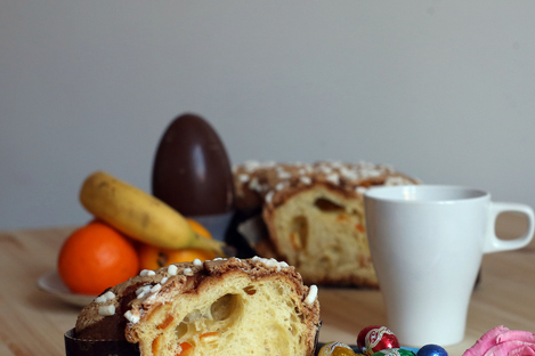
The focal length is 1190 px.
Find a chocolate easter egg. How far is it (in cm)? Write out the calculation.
Pixel: (193, 169)
Opposite edges: (178, 116), (205, 215)
Size in pixels = √((205 − 178)² + (215 − 116)²) = 103 px
Actual size ≈ 10.0 cm
Depth = focal length × actual size / size in pixels = 1190 × 10.0 / 103 = 115.5 cm
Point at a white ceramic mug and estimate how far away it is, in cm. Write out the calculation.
Pixel: (432, 255)
Opposite edges: (407, 345), (452, 186)
Size in pixels = √((452 − 407)² + (345 − 186)²) = 165 px
Actual size ≈ 12.7 cm
Depth = focal length × actual size / size in pixels = 1190 × 12.7 / 165 = 91.6 cm
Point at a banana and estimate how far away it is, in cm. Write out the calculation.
Pixel: (140, 215)
Opposite edges: (81, 186), (223, 255)
Size in pixels = √((223 − 81)² + (255 − 186)²) = 158 px
Actual size ≈ 13.7 cm
Depth = focal length × actual size / size in pixels = 1190 × 13.7 / 158 = 103.2 cm
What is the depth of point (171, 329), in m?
0.724
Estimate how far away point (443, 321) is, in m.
0.925
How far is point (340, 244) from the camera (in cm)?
112.5
